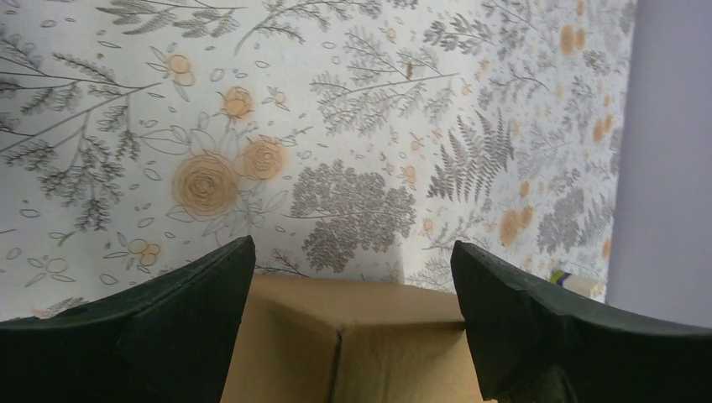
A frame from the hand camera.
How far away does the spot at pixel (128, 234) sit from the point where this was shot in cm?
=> It's 20.3 centimetres away.
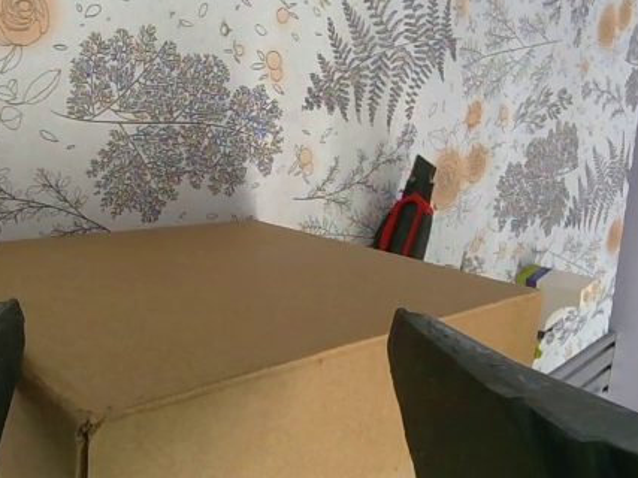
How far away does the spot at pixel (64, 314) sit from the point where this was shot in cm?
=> It's 17.3 centimetres away.
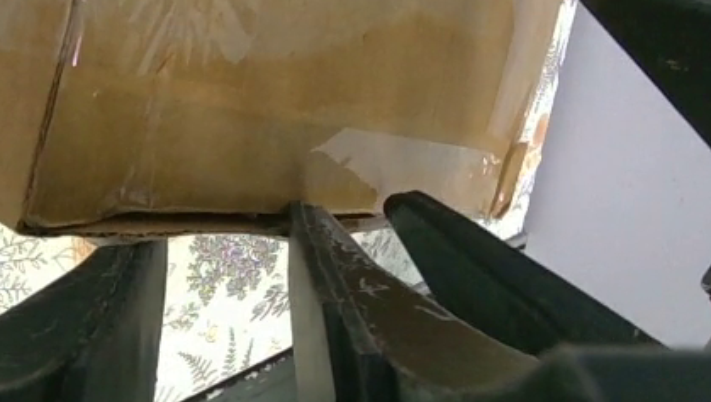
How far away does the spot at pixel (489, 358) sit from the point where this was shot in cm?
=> It's 7.7 centimetres away.
